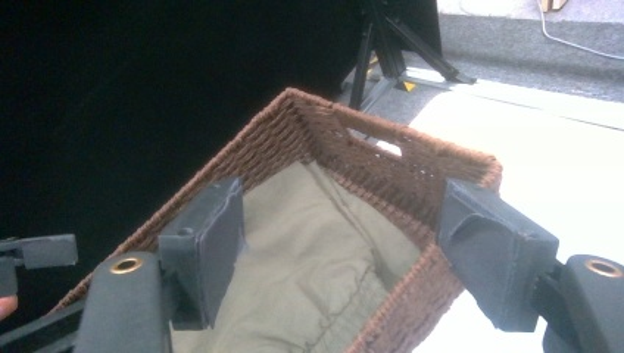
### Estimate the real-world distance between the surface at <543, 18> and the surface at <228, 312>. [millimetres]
It comes to 1681 mm.

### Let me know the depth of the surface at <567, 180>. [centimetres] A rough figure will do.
About 31 cm from the camera.

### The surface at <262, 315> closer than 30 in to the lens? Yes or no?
Yes.

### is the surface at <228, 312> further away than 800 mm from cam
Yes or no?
No.

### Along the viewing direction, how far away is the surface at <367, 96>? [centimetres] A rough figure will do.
Maybe 151 cm.

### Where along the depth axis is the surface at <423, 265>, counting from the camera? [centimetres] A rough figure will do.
20 cm, roughly.

